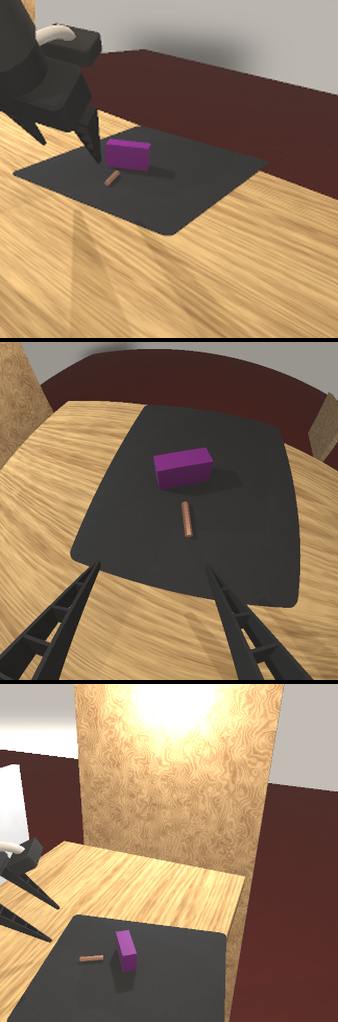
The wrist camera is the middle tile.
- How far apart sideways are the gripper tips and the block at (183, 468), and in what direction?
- Roughly 3.3 cm to the right for the block at (183, 468).
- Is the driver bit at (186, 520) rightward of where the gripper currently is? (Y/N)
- Y
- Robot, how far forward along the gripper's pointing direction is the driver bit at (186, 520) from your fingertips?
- Approximately 7.6 cm.
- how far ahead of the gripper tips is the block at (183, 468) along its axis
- Approx. 9.3 cm.
